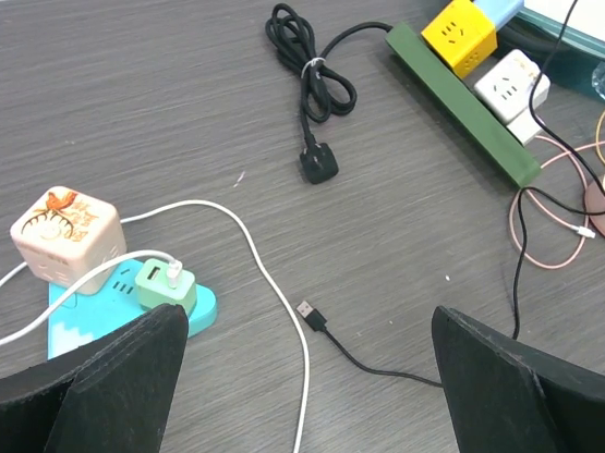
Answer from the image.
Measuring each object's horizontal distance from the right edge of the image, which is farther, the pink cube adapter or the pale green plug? the pink cube adapter
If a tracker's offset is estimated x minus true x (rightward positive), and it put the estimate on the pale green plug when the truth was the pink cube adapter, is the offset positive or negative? positive
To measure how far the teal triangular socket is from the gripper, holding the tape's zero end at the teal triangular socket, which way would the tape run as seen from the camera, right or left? right
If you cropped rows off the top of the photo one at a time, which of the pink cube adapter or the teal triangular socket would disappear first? the pink cube adapter
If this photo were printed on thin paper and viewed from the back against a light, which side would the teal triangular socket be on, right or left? right
